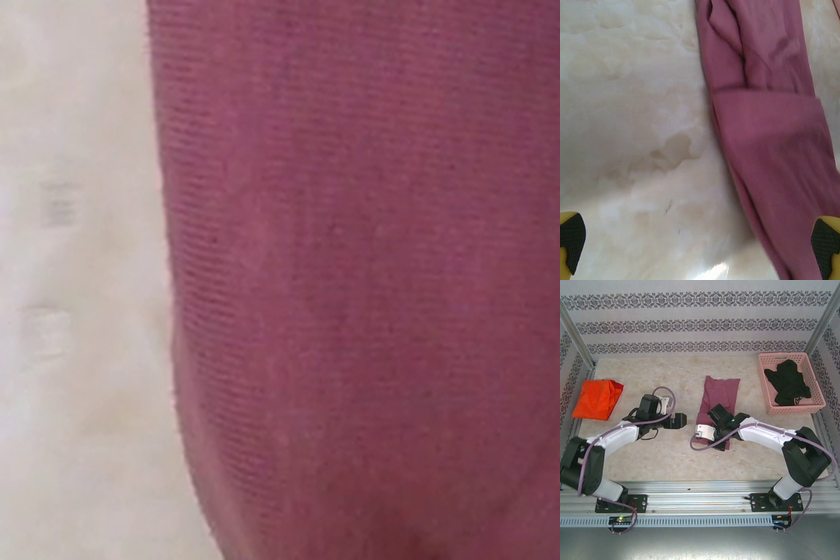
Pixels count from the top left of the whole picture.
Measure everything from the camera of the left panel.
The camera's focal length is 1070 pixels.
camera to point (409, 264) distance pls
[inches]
Point (409, 264) sits about 3.3 in away.
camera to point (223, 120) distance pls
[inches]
Point (223, 120) sits about 2.9 in away.
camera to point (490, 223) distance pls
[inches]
Point (490, 223) sits about 3.6 in away.
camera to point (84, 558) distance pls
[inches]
Point (84, 558) sits about 5.4 in away.
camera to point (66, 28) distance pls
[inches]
Point (66, 28) sits about 5.2 in away.
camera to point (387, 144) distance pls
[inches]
Point (387, 144) sits about 3.2 in away.
